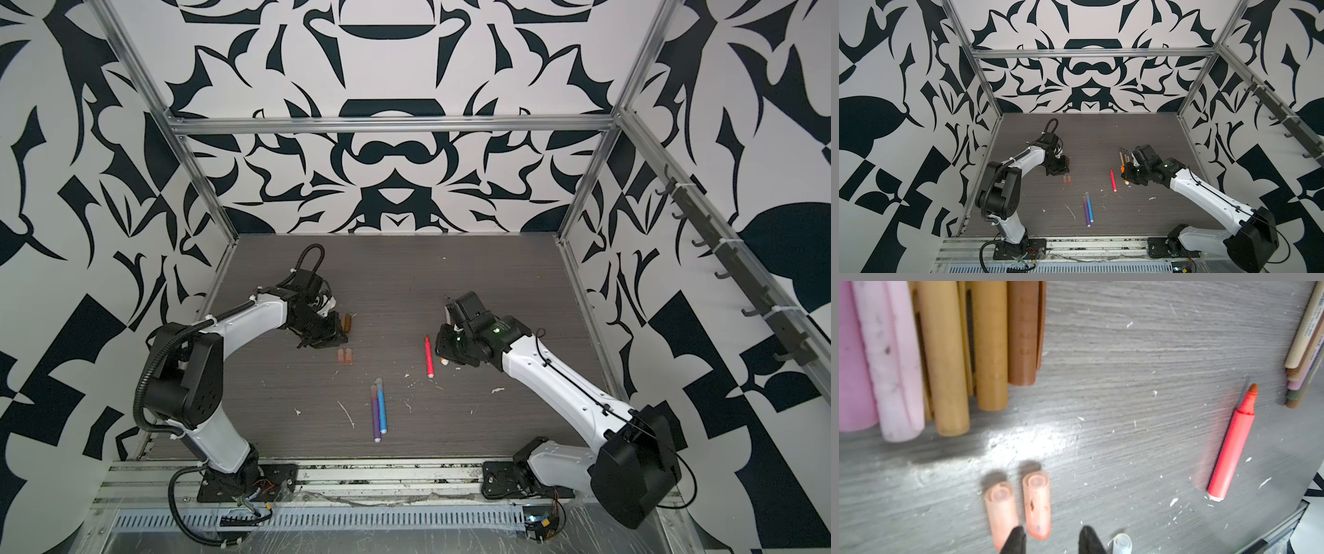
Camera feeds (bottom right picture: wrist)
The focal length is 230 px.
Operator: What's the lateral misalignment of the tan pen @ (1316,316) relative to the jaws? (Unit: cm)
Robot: Roughly 24.9 cm right for the tan pen @ (1316,316).
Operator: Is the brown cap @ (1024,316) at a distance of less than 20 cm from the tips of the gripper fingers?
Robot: Yes
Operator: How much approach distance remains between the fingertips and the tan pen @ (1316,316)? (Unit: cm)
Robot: 16.4 cm or so.
